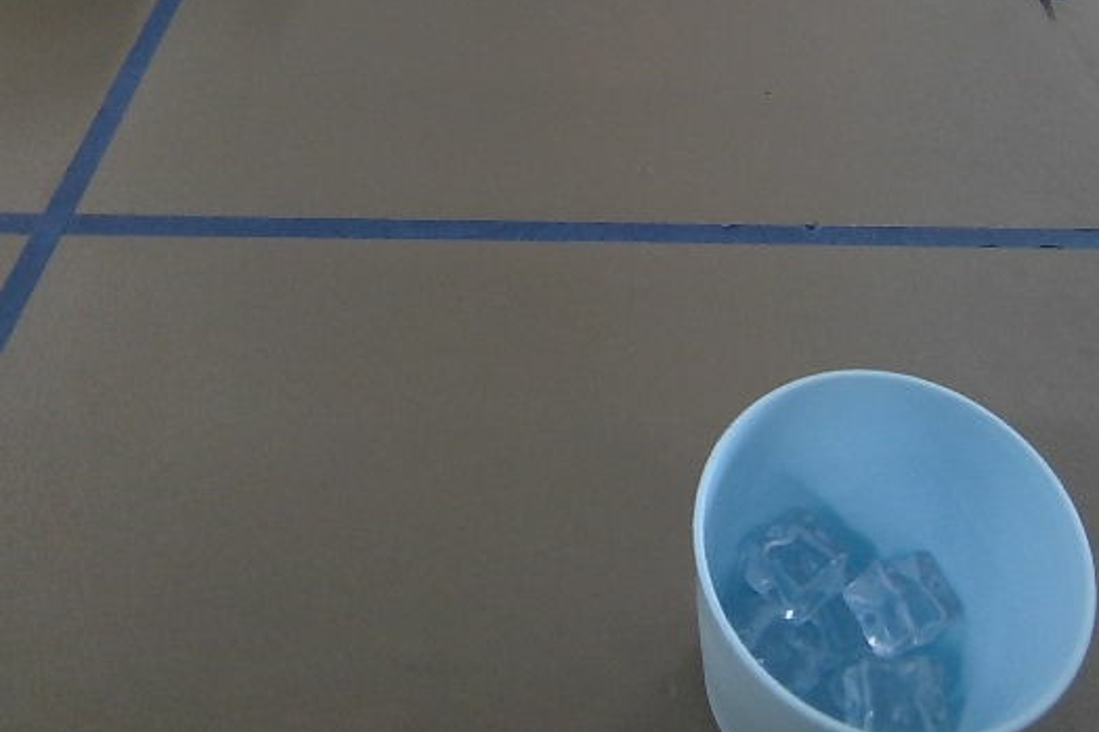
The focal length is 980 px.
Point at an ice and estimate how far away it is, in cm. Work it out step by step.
Position in the image: (902, 598)
Edges: (860, 624), (944, 580)
Size in pixels = sqrt((944 - 860)^2 + (624 - 580)^2) = 95 px
Real size ≈ 2.3 cm
Depth = focal length * real size / size in pixels = 980 * 2.3 / 95 = 23.7 cm
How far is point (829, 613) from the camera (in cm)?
23.9
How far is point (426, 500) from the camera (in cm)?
27.8
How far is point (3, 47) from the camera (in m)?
0.40
